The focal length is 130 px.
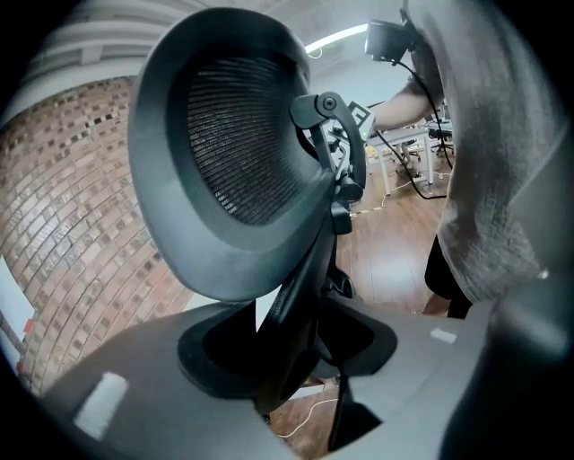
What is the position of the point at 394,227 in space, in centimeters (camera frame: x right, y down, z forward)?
(117.1, -1.9, 124.9)

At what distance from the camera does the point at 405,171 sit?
1.932 metres

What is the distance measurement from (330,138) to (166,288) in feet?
3.136

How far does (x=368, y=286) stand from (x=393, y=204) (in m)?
1.216

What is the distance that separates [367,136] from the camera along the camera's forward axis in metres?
0.230

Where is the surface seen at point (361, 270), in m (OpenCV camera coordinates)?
(0.684, 0.378, 1.112)

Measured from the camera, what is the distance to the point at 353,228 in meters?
1.589

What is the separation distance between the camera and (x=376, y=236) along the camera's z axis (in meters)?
1.304

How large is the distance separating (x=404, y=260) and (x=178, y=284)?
1.661m

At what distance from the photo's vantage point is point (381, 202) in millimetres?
1654

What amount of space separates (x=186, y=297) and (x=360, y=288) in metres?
1.250

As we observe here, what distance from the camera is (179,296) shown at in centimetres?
58.7

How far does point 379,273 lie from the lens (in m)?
0.994

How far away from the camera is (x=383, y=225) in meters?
1.351

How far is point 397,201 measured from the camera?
1.497 meters

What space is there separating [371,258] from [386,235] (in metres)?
0.331

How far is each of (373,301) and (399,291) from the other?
0.218 m

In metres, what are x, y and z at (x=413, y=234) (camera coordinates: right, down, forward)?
(1.258, 0.046, 1.058)
